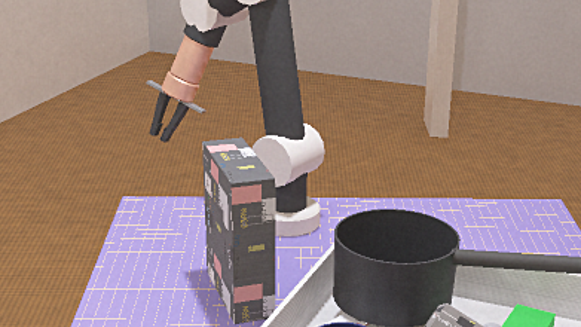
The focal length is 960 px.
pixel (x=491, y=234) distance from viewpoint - 1.61 m.
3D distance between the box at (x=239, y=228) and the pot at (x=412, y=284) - 0.24 m.
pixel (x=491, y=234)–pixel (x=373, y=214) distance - 0.34 m.
